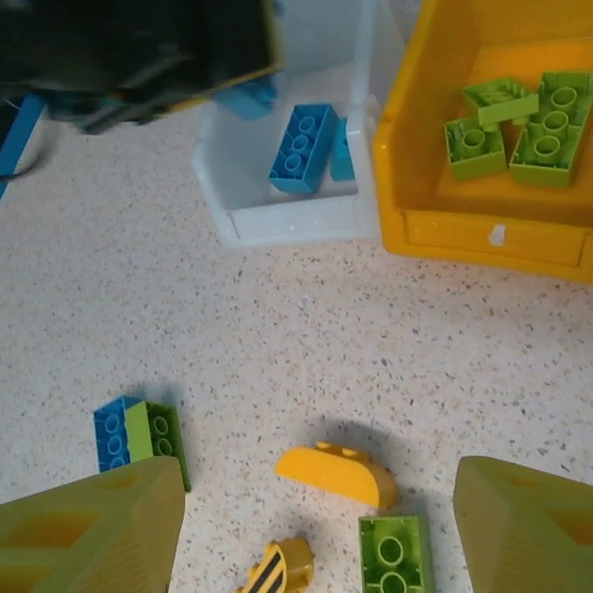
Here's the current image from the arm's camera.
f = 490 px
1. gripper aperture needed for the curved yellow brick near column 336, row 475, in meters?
Something like 0.025 m.
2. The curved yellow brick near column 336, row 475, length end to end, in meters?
That's around 0.064 m.
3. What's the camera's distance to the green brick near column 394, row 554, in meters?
The green brick near column 394, row 554 sits about 0.241 m away.
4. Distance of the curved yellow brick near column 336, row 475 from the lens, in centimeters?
The depth is 25.4 cm.
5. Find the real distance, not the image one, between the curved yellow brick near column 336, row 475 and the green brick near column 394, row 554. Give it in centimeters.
~4.7 cm
